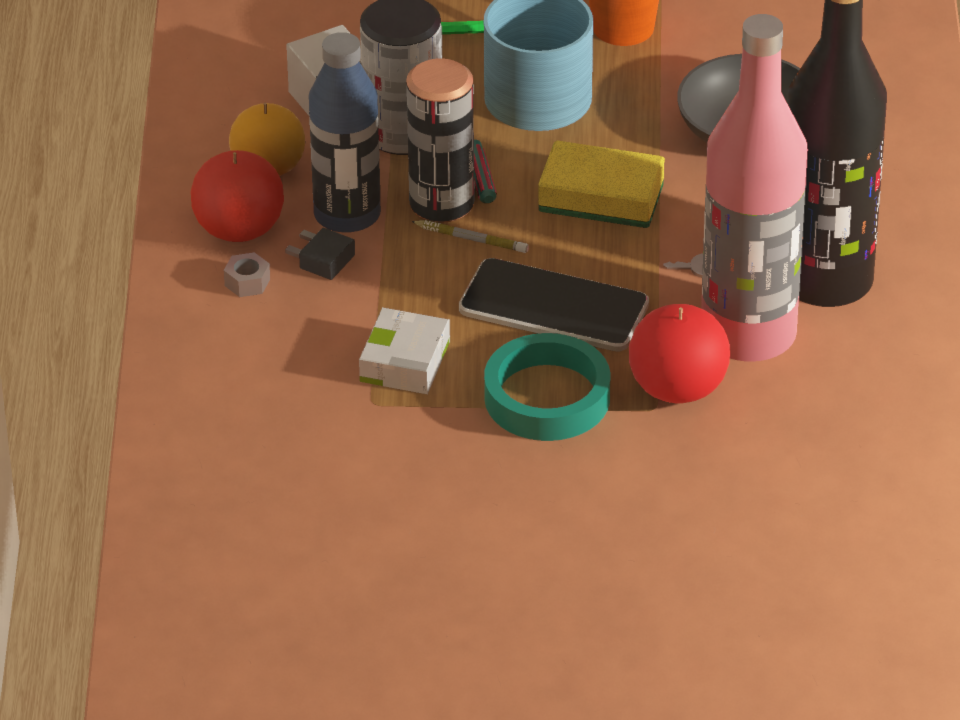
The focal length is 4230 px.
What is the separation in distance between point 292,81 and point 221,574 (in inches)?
22.32

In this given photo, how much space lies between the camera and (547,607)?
311.1 cm

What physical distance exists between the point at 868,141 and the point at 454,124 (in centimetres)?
33.9

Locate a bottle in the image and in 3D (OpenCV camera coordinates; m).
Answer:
[755, 205], at (0.209, -0.117, 3.203)

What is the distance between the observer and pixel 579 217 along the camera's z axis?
135.34 inches

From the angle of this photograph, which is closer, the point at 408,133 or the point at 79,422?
the point at 408,133

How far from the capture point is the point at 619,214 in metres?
3.425

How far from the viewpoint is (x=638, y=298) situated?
11.000ft

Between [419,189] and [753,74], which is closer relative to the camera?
[753,74]

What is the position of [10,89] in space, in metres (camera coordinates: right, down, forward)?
(-0.526, -0.303, 4.737)

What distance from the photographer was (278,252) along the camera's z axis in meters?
3.411

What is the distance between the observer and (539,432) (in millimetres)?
3238

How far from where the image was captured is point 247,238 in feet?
11.148

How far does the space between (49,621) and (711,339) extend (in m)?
1.101

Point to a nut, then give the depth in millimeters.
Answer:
(247, 274), 3390 millimeters

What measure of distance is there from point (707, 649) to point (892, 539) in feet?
0.597

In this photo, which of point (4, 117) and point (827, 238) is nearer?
point (827, 238)

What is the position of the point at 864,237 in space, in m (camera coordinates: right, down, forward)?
(0.302, -0.096, 3.320)

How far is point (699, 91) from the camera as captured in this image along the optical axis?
139.11 inches
